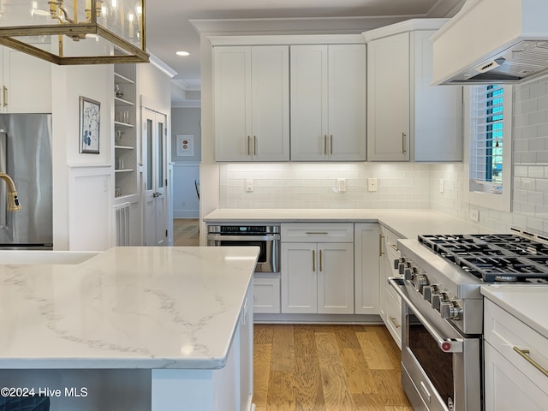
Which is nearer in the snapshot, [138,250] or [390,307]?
[138,250]

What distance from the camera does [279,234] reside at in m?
3.95

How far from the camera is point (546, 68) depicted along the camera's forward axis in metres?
2.26

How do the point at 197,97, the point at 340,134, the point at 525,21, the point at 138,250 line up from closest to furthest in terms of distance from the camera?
the point at 525,21 → the point at 138,250 → the point at 340,134 → the point at 197,97

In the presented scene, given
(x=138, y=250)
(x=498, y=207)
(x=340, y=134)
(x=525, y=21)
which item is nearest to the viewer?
(x=525, y=21)

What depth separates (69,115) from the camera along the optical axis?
3.91 metres

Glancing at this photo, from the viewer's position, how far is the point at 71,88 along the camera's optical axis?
3947 mm

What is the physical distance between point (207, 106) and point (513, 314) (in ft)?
11.7

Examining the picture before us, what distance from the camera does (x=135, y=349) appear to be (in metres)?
1.11

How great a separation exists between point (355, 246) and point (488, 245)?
5.20ft

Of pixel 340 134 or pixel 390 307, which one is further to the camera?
pixel 340 134

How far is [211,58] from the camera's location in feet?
14.5

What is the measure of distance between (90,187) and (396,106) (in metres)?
2.73

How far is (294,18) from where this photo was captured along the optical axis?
4.39 m

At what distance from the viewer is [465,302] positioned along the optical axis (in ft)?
5.75

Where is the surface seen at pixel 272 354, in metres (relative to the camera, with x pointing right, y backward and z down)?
(-0.01, -3.42, 1.04)

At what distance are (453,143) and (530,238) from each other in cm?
138

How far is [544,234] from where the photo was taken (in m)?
2.51

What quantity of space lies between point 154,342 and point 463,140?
3.24 meters

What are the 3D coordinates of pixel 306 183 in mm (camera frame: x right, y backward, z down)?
(305, -4523, -202)

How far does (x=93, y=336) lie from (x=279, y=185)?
3429 mm

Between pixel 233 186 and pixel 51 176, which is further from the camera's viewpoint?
pixel 233 186

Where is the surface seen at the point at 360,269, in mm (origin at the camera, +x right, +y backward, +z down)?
(699, -3932, 513)
